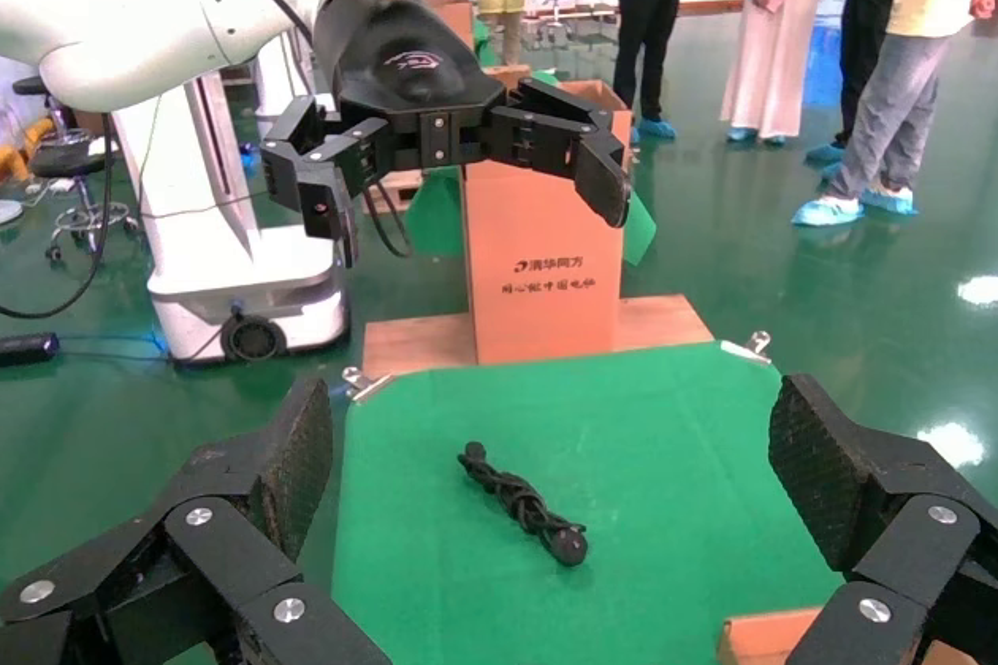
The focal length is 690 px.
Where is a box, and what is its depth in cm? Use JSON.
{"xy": [542, 246], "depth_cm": 177.3}
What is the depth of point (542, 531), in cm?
71.6
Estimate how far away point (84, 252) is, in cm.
305.3
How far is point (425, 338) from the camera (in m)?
2.247
